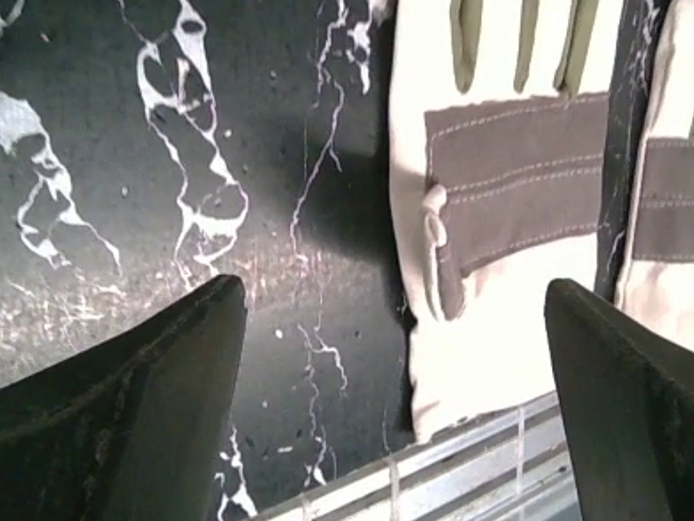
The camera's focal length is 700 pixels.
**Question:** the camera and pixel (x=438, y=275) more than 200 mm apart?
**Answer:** Yes.

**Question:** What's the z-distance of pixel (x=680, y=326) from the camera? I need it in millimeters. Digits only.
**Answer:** 404

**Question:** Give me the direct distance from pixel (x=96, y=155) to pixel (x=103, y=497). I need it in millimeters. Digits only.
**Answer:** 157

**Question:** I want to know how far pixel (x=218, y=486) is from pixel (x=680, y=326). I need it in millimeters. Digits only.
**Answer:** 279

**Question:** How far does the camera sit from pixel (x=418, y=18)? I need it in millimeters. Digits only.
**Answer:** 257

